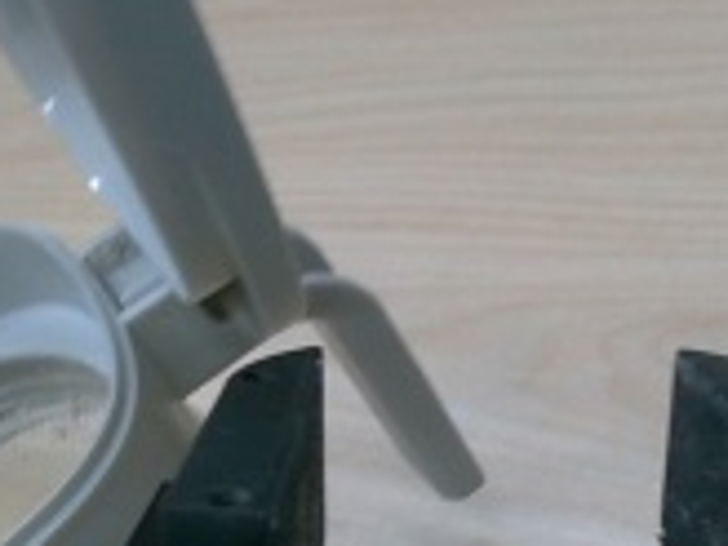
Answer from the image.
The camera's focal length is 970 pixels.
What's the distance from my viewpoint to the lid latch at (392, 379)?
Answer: I'd estimate 167 mm.
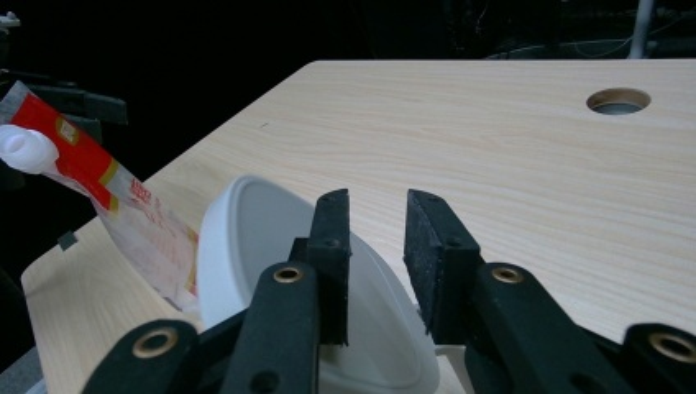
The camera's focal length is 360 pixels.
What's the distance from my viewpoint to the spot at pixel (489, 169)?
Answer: I'd estimate 331 mm.
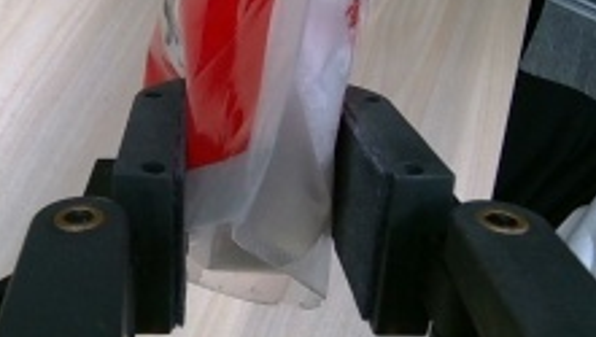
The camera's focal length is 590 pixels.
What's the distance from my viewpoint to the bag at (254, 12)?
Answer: I'd estimate 102 mm.
